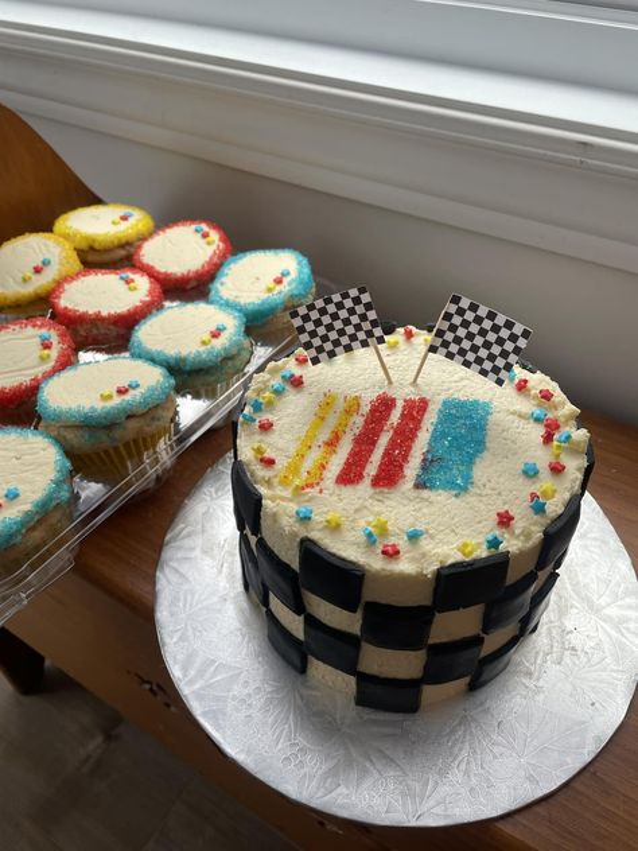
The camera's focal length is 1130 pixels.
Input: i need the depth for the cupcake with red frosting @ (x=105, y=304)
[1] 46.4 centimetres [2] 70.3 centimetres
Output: [2]
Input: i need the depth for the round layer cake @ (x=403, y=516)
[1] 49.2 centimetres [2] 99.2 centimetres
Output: [1]
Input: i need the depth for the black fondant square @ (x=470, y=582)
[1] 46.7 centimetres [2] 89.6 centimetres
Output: [1]
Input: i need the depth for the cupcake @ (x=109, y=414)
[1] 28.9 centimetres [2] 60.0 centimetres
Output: [2]
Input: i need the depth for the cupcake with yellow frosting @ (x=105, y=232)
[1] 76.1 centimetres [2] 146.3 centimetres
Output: [1]
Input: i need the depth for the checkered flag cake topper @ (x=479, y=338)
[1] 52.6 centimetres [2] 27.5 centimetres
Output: [1]
